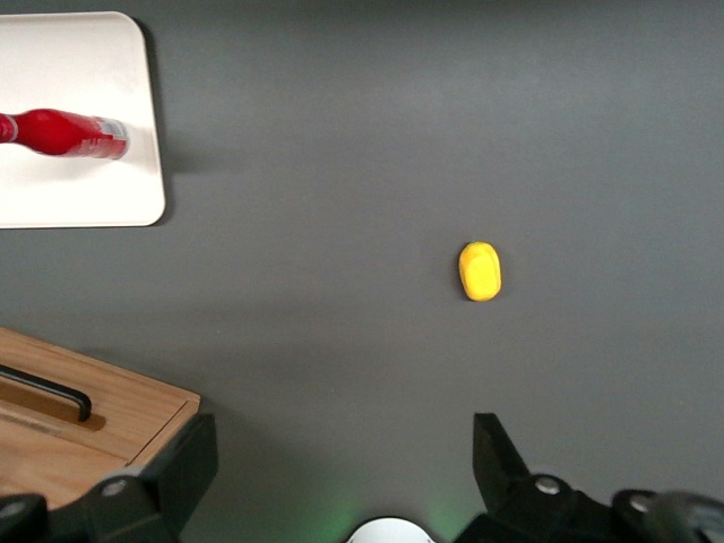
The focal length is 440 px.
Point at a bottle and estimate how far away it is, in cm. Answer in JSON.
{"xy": [53, 132], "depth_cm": 45.7}
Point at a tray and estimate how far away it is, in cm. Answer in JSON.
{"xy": [79, 62], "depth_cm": 55.7}
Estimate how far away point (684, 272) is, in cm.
59.1
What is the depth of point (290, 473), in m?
0.690
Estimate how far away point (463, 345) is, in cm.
62.8
